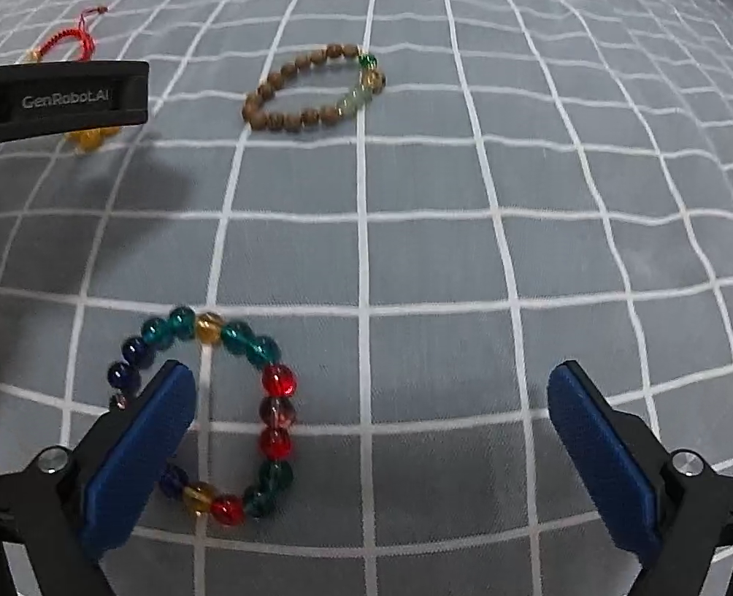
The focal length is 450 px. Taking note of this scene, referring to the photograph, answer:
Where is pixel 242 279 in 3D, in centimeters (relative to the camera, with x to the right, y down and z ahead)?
(-4.1, -0.6, 14.6)

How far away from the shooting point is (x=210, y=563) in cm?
11.0

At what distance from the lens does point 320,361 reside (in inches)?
5.36

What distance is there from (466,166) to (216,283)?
0.105m

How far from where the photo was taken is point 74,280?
14.1cm

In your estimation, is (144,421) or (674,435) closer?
(144,421)

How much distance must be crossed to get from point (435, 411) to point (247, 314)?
6.6cm

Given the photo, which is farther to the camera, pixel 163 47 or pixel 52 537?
pixel 163 47

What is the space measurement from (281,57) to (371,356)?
162mm

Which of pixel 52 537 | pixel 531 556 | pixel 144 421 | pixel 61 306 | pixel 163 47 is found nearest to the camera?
pixel 52 537

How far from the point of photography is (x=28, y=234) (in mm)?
149

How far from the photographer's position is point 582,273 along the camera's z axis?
152mm

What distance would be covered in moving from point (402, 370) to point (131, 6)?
0.311 meters

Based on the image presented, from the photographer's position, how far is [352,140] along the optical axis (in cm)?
17.5

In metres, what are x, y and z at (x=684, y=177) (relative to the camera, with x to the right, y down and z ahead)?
(0.158, -0.055, 0.176)

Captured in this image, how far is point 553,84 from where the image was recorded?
0.203 metres

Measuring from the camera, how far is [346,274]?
0.149 metres

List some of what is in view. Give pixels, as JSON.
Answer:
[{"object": "multicoloured bead bracelet", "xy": [219, 415]}]
